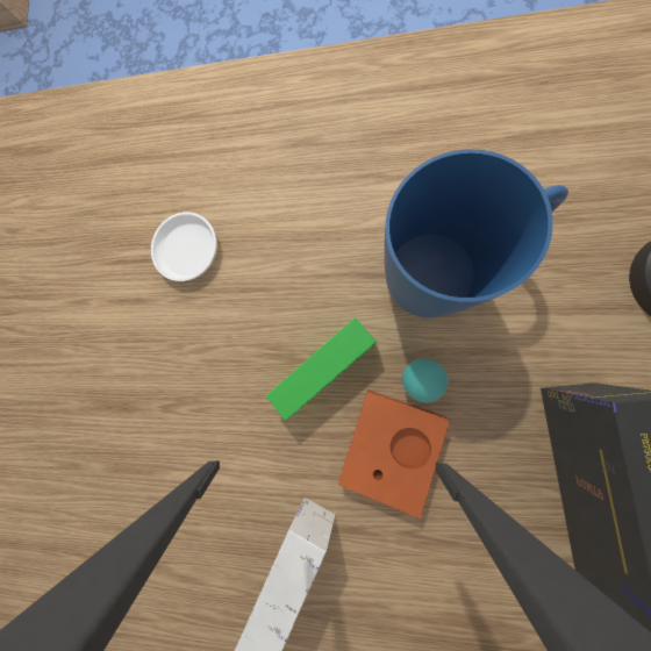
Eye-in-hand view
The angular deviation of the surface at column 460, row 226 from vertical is 4 deg.
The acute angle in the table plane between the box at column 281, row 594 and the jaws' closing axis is 66 deg.
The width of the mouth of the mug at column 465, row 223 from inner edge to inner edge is 9.1 cm.
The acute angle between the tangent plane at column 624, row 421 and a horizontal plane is 1 deg.
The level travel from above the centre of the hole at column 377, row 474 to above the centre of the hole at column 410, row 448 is 3.9 cm.
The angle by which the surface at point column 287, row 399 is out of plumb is 90 deg.
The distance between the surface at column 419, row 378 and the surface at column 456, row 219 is 14.4 cm.
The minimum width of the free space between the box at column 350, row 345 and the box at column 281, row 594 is 8.1 cm.
